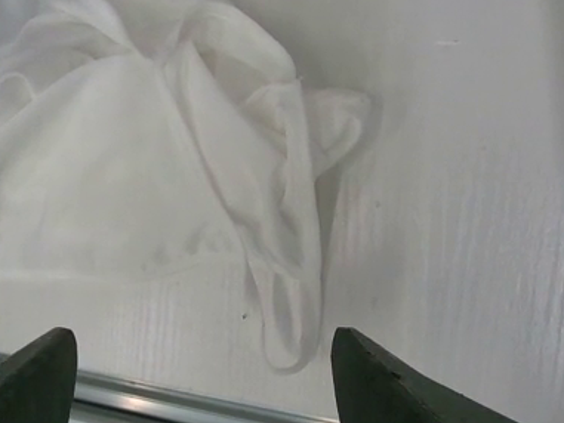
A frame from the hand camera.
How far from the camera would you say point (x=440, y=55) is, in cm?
26.5 centimetres

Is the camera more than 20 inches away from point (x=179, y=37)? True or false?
false

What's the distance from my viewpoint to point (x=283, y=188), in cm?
26.3 centimetres

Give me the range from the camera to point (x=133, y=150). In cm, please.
27.1 centimetres

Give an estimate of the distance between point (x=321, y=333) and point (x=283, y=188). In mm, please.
72 millimetres

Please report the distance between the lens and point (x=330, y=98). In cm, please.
26.6 centimetres

